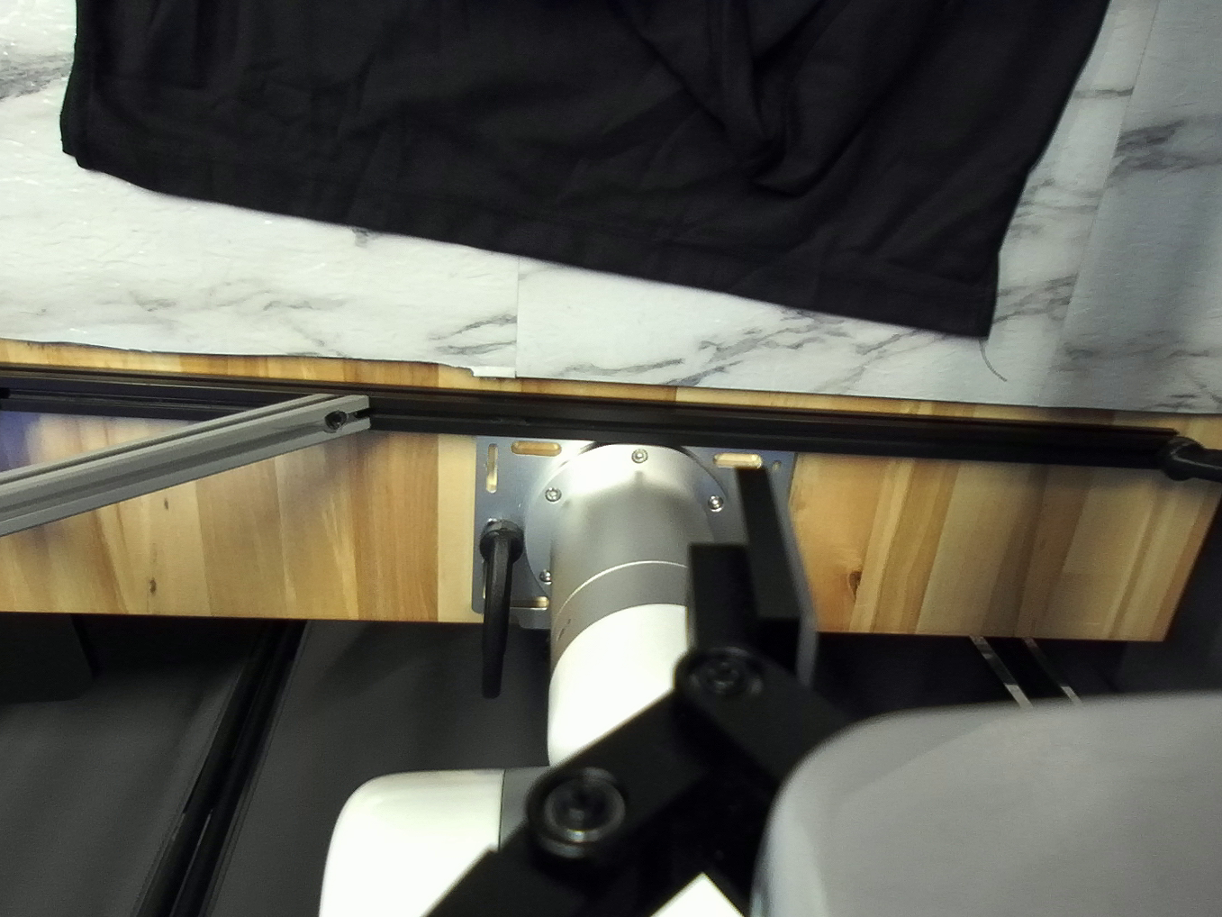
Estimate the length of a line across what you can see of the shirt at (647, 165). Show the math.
Actual size ≈ 47.0 cm
Opposite edges: (81, 165), (1033, 165)
Size in the image = 1033 − 81 = 952 px
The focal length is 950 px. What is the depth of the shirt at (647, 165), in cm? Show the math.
Distance = focal length × actual size / size in the image = 950 × 47.0 / 952 = 46.9 cm
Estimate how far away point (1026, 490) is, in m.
0.594
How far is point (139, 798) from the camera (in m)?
0.874
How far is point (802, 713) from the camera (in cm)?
9.9
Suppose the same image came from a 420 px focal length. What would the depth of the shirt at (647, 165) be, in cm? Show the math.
Distance = focal length × actual size / size in the image = 420 × 47.0 / 952 = 20.7 cm
